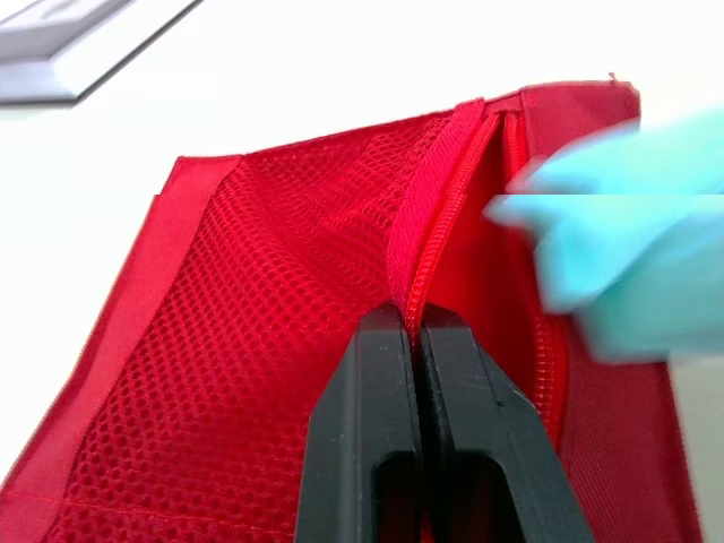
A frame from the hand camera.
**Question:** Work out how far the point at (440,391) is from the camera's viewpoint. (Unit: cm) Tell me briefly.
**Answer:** In this image, the depth of the point at (440,391) is roughly 6.5 centimeters.

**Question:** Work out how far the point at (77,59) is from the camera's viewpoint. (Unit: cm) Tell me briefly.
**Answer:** In this image, the depth of the point at (77,59) is roughly 33.9 centimeters.

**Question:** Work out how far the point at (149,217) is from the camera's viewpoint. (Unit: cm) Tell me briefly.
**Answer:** In this image, the depth of the point at (149,217) is roughly 19.6 centimeters.

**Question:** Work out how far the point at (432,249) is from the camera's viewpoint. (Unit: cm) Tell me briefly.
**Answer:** In this image, the depth of the point at (432,249) is roughly 8.8 centimeters.

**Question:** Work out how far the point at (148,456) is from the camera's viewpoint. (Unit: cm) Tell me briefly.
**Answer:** In this image, the depth of the point at (148,456) is roughly 11.5 centimeters.

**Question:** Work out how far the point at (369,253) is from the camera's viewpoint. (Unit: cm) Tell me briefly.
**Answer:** In this image, the depth of the point at (369,253) is roughly 12.7 centimeters.

